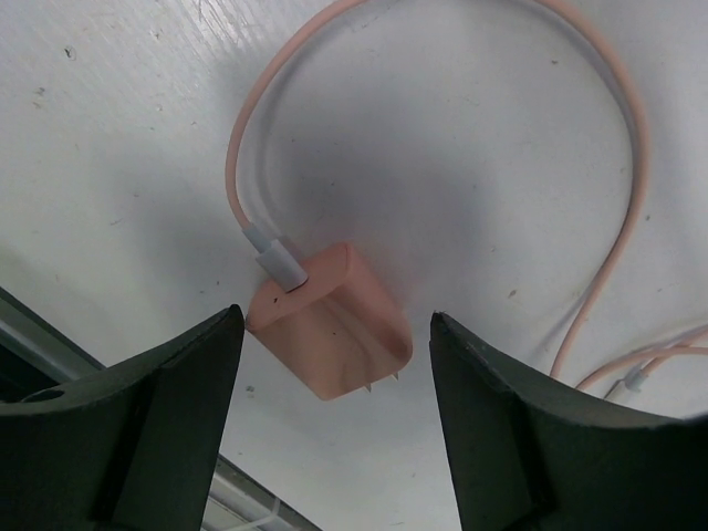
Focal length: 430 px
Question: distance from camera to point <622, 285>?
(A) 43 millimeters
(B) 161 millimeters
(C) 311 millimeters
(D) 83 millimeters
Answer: B

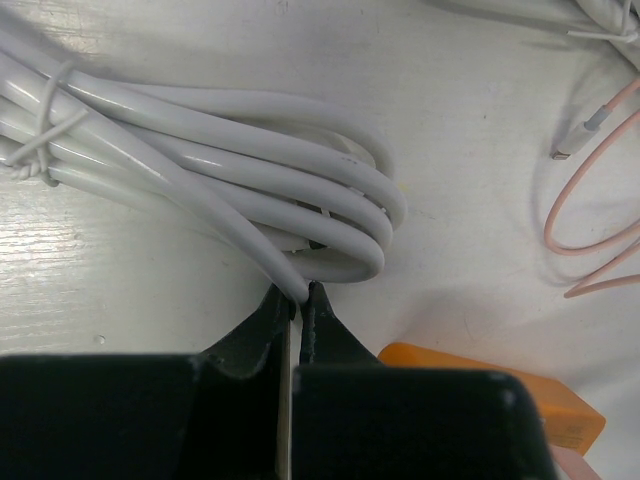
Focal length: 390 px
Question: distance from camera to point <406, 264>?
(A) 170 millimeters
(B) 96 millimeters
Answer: A

